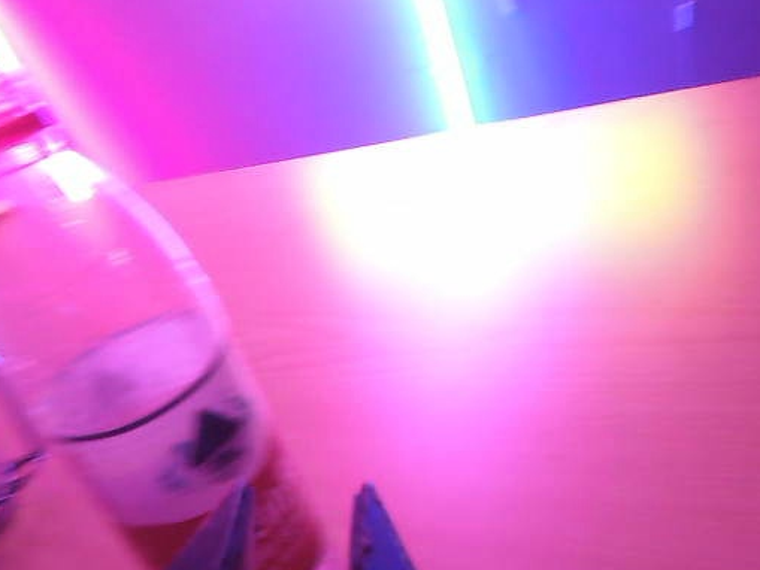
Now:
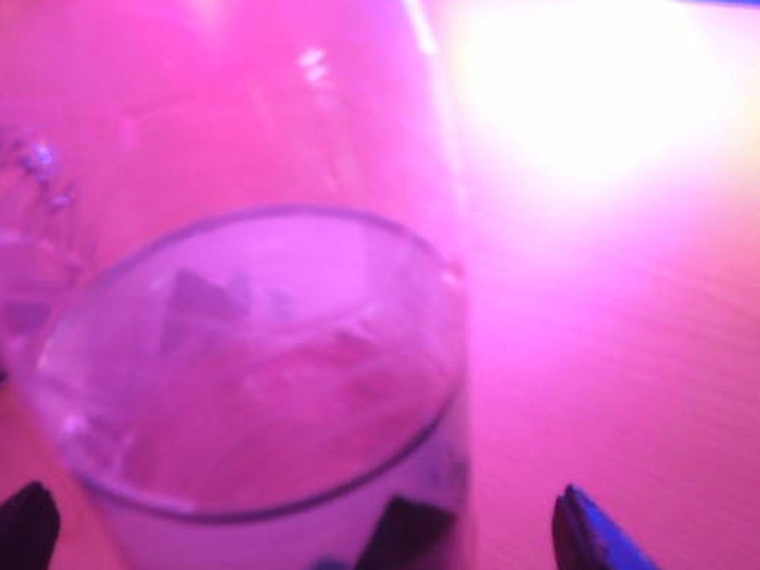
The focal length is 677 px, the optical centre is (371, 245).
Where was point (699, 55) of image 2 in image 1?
[469, 171]
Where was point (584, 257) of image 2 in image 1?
[400, 326]
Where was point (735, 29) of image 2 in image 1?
[492, 146]
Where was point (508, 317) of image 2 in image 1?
[354, 378]
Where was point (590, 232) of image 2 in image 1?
[403, 309]
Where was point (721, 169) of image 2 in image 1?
[484, 244]
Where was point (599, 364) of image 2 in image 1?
[413, 388]
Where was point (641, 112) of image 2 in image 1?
[432, 221]
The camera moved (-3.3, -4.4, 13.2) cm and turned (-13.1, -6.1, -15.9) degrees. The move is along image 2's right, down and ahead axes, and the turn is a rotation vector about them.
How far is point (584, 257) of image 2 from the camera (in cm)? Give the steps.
In image 1: (400, 326)
Lens distortion: small
With the camera's turn undone = (400, 326) rotated by (13.1, 6.1, 15.9) degrees = (470, 187)
Shift in x = 470 − 584 = -114 px
Pixels from centre = 470 − 371 = 99 px
Depth = (focal length × move right − pixels from centre × move ahead) / shift = (677 × (-3.3) − 99 × 13.2) / (-114) = (-2234.1 − 1306.8) / (-114) = -3540.9 / (-114) = 31.1 cm
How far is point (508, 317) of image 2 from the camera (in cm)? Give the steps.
In image 1: (354, 378)
Lens distortion: small
With the camera's turn undone = (354, 378) rotated by (13.1, 6.1, 15.9) degrees = (411, 224)
Shift in x = 411 − 508 = -97 px
Pixels from centre = 411 − 371 = 40 px
Depth = (focal length × move right − pixels from centre × move ahead) / shift = (677 × (-3.3) − 40 × 13.2) / (-97) = (-2234.1 − 528) / (-97) = -2762.1 / (-97) = 28.5 cm
